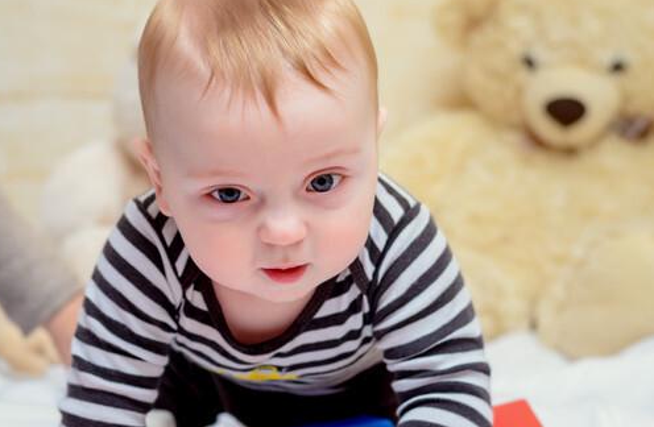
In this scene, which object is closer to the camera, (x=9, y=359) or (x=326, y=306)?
(x=326, y=306)

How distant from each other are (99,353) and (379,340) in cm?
18

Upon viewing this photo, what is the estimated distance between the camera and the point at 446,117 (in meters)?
1.53

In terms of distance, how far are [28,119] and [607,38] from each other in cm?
71

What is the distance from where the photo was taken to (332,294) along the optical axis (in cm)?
81

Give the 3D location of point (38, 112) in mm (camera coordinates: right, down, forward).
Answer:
(-365, -128, 1566)

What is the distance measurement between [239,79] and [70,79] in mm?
936

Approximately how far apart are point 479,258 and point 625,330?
0.19 meters

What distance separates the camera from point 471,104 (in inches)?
62.4

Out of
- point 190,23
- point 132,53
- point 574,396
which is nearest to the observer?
point 190,23

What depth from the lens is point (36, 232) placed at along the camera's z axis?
1078 millimetres

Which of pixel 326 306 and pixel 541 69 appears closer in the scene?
pixel 326 306

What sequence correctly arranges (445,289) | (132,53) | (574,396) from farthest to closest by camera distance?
(132,53), (574,396), (445,289)

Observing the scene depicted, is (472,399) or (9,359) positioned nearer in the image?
(472,399)

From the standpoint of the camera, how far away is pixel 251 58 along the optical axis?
0.68 m

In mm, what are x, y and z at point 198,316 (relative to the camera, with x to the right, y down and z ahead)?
(-84, 67, 810)

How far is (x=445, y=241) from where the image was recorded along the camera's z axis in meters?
0.85

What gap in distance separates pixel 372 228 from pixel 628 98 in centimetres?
75

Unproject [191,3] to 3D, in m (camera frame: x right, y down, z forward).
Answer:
(-0.08, -0.12, 0.70)

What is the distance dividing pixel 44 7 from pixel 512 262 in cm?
65

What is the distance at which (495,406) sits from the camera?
0.98m

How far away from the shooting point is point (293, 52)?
2.24 feet

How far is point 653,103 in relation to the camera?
58.4 inches
